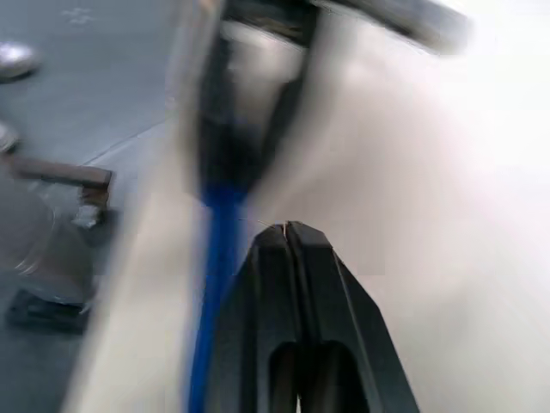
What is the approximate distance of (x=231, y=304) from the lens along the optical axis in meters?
0.07

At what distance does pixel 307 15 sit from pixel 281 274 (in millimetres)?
84

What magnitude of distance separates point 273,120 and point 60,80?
100.1 centimetres

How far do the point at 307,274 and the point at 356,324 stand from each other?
13 mm

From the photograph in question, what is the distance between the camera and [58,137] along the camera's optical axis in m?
0.85

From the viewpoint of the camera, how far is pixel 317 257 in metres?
0.07

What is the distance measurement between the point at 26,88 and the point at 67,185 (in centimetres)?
31.1

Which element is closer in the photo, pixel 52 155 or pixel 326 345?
pixel 326 345

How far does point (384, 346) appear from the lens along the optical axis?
60 millimetres

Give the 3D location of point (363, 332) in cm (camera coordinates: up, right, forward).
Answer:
(-2.3, 1.7, 6.1)

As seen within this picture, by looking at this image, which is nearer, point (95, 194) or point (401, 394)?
point (401, 394)

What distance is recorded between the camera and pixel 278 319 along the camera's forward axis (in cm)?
6.2

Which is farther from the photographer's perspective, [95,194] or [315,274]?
[95,194]

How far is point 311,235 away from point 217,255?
0.099ft

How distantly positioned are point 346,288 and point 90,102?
39.11 inches

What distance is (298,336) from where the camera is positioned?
0.06m

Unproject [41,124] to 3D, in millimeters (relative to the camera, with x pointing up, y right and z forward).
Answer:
(203, -575, 850)

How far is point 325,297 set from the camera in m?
0.06

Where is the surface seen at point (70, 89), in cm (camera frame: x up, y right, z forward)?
(30.2, -52.2, 88.5)

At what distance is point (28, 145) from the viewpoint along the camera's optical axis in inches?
32.60

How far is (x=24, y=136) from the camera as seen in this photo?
0.83 metres
